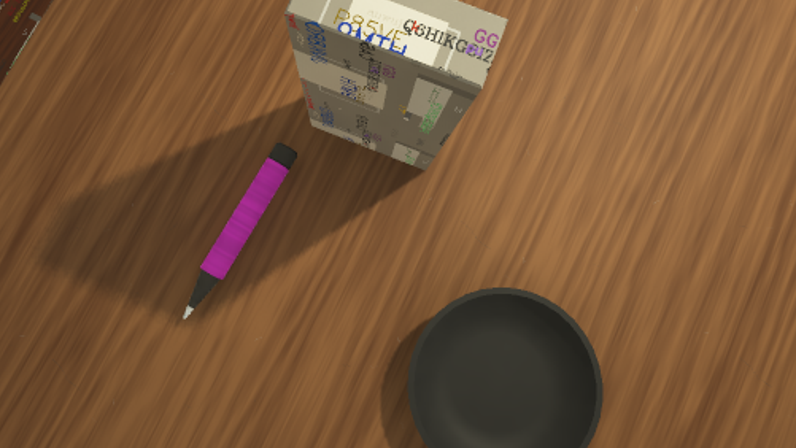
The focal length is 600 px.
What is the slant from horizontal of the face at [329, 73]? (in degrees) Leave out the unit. 90
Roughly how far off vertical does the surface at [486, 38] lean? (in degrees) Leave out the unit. 90
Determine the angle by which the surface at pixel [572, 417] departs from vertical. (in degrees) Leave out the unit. 48
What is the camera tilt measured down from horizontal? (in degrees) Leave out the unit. 83
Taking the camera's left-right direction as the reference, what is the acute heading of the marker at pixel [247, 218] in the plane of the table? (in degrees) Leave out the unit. 61
